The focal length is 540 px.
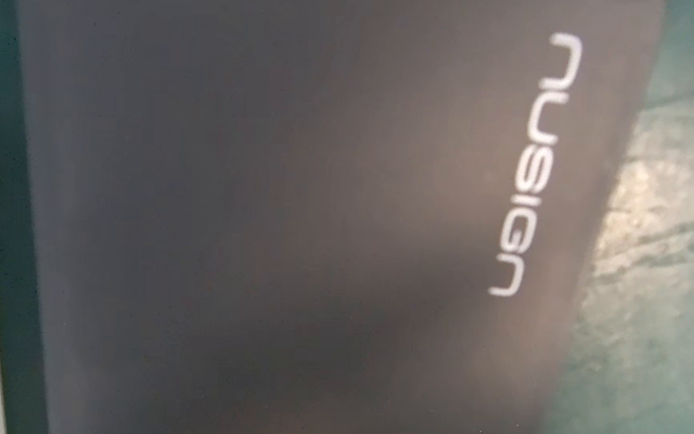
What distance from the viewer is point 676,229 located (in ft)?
0.30

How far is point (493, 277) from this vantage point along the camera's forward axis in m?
0.07

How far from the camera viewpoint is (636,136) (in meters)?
0.09

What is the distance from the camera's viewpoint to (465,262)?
7.4cm

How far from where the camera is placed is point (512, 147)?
71mm

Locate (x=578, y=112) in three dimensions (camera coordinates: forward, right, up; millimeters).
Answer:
(70, 29, 12)

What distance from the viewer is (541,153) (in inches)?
2.82

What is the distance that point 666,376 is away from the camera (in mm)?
100

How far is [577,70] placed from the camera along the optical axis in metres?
0.07

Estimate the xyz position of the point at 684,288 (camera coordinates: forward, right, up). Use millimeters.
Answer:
(95, 57, -12)

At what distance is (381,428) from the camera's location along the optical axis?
7.7 cm

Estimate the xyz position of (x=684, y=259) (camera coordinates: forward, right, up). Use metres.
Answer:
(0.093, 0.056, -0.007)
